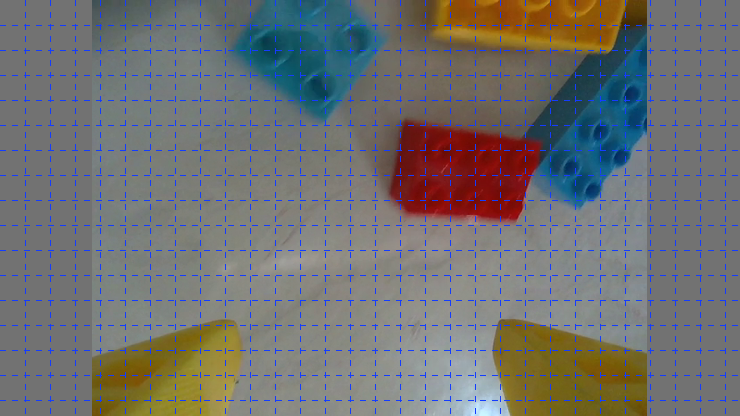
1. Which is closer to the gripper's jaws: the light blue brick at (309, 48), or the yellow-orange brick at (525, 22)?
Comparing the light blue brick at (309, 48) with the yellow-orange brick at (525, 22), the fingertips are nearer to the light blue brick.
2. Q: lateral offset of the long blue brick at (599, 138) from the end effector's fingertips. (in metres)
The sideways correction needed to align the end effector with the long blue brick at (599, 138) is 0.088 m right.
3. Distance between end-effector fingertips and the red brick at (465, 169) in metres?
Measured from the fingertips, the red brick at (465, 169) is 0.065 m away.
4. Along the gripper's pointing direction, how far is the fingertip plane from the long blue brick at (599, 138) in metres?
The along-axis distance from the fingertips to the long blue brick at (599, 138) works out to 0.057 m.
